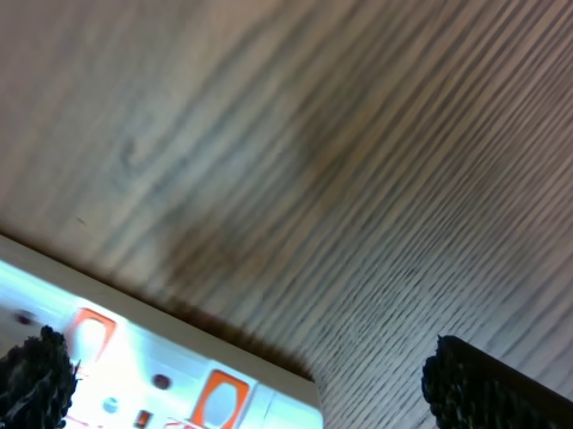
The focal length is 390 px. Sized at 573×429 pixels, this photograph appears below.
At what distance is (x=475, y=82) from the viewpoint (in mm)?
152

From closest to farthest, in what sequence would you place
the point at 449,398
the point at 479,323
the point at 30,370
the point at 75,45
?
the point at 30,370, the point at 449,398, the point at 75,45, the point at 479,323

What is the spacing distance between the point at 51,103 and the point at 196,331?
0.11 m

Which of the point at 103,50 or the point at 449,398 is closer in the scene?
the point at 449,398

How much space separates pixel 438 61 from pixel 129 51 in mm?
118

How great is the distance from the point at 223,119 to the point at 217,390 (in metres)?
0.10

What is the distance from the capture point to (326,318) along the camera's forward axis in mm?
165

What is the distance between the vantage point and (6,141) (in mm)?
148

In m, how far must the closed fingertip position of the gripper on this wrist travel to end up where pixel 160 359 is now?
0.06

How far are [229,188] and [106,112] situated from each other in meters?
0.06

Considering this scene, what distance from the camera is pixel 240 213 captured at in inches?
6.17

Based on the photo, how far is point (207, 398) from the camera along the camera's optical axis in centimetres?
14.3

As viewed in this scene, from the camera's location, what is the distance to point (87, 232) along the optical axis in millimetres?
156

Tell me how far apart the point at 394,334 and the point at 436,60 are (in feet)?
0.36

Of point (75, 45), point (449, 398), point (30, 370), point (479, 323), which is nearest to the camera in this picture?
point (30, 370)

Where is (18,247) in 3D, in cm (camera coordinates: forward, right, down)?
(15.0, -10.9, 1.3)

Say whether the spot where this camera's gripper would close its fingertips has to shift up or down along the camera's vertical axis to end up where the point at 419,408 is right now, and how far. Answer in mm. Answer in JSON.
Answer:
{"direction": "down", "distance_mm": 51}

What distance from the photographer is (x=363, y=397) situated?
0.17 m

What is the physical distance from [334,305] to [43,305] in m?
0.11

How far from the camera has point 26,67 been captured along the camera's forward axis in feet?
0.47

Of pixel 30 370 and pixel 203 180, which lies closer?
pixel 30 370

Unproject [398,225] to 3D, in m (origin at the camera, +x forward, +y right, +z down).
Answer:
(0.160, 0.045, 0.005)

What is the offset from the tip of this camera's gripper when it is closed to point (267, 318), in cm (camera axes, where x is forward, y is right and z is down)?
(7.0, -0.1, 1.0)

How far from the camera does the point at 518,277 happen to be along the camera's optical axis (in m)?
0.17

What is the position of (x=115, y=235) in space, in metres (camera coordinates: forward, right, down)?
(0.156, -0.071, 0.009)

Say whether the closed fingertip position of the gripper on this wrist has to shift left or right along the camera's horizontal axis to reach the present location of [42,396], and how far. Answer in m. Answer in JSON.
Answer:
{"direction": "left", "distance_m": 0.043}
